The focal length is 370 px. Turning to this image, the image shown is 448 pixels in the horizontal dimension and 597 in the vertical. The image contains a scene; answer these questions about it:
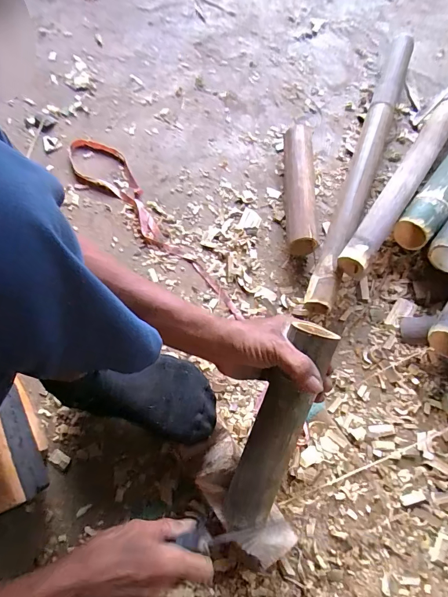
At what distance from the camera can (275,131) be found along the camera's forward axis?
756 mm

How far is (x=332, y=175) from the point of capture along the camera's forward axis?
28.07 inches

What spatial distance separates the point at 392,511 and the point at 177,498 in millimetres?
296

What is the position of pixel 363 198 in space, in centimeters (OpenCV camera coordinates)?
(23.2, -16.4, 62.4)

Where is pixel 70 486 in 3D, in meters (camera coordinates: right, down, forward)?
(-0.223, 0.275, 0.511)

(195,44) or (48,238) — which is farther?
(195,44)

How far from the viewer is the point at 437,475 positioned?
496mm

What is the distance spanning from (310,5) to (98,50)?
0.490 metres

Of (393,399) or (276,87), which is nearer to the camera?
(393,399)

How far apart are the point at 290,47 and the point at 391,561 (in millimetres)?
968

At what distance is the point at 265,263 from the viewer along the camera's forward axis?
0.642 m

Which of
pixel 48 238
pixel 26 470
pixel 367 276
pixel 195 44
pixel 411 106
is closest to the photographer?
pixel 48 238

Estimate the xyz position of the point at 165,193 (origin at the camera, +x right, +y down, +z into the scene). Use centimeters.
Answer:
(-10.9, -19.2, 70.3)

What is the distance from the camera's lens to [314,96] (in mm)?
785

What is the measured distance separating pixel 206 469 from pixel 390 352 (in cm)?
33.6

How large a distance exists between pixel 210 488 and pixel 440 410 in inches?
14.14

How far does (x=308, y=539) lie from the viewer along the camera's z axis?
0.463m

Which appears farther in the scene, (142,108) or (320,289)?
(142,108)

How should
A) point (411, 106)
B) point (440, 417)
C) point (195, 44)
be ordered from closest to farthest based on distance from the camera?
point (440, 417) → point (411, 106) → point (195, 44)

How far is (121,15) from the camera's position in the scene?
0.873 meters

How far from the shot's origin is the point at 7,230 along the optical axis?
0.530 feet

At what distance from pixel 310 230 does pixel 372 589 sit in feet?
1.663

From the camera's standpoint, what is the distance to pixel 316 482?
0.492 metres
